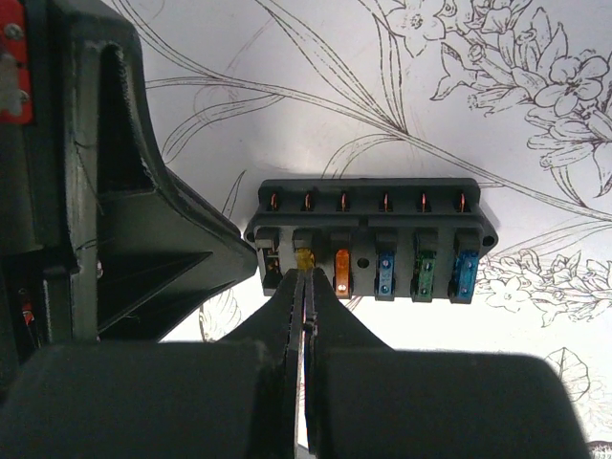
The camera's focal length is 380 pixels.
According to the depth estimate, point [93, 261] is three inches from the camera.
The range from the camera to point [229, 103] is six inches.
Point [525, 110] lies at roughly six inches from the camera.
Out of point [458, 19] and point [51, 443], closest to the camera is point [51, 443].
